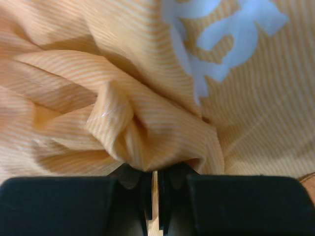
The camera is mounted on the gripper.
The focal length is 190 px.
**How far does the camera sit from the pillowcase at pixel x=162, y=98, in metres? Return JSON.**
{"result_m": 0.103}

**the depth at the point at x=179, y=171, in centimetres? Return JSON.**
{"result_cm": 8.4}

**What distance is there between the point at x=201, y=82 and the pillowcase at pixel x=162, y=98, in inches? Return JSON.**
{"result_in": 0.9}

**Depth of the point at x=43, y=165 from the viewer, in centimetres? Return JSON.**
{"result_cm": 10.8}

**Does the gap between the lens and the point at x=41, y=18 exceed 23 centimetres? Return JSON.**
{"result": false}

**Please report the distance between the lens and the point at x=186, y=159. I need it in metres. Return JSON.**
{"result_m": 0.100}

